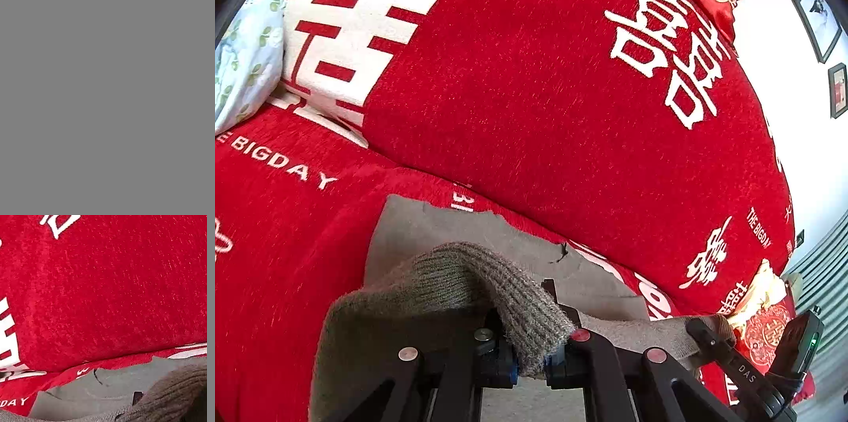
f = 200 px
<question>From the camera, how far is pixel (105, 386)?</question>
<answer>34.0 cm</answer>
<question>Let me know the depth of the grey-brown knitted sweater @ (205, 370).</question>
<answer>8.4 cm</answer>
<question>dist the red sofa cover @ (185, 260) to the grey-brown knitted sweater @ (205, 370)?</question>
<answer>22.1 cm</answer>
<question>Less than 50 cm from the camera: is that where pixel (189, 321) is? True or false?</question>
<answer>true</answer>
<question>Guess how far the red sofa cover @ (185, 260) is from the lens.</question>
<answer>26.1 cm</answer>
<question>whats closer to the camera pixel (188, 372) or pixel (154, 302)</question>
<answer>pixel (188, 372)</answer>
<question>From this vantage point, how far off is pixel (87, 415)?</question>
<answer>29.3 cm</answer>
